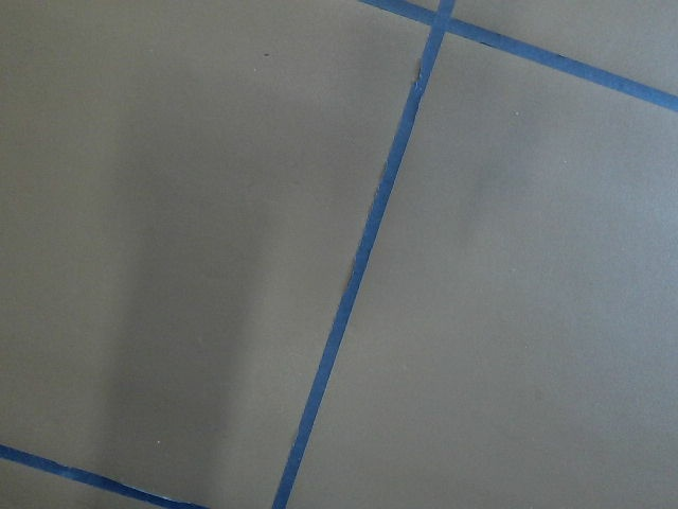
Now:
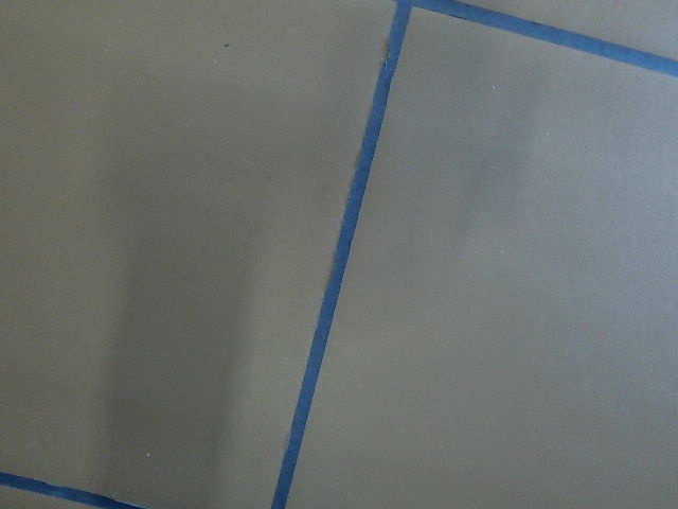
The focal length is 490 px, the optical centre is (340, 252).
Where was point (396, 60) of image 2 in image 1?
[426, 81]
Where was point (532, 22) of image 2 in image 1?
[557, 55]
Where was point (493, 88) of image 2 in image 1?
[516, 114]
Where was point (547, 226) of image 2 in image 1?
[558, 249]
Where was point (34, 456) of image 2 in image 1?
[47, 435]
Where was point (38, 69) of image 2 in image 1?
[85, 63]
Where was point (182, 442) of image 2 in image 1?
[192, 432]
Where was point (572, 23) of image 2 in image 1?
[595, 59]
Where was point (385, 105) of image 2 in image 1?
[412, 122]
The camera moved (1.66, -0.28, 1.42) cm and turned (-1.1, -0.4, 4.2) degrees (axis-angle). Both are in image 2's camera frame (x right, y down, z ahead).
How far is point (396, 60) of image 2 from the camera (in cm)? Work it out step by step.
Match in image 1: (426, 81)
Lens distortion: small
Corrected for the turn = (426, 81) rotated by (1.1, 0.4, -4.2) degrees = (417, 64)
Disparity in x = 417 - 396 = 21 px
Pixels from centre = 417 - 340 = 77 px
Depth = (focal length · move right - pixels from centre · move ahead) / disparity = (490 · 1.66 - 77 · 1.42) / 21 = (813.4 - 109.34) / 21 = 704.06 / 21 = 33.5 cm
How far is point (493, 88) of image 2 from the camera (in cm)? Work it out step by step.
Match in image 1: (516, 114)
Lens distortion: small
Corrected for the turn = (516, 114) rotated by (1.1, 0.4, -4.2) degrees = (510, 91)
Disparity in x = 510 - 493 = 17 px
Pixels from centre = 510 - 340 = 170 px
Depth = (focal length · move right - pixels from centre · move ahead) / disparity = (490 · 1.66 - 170 · 1.42) / 17 = (813.4 - 241.4) / 17 = 572 / 17 = 33.6 cm
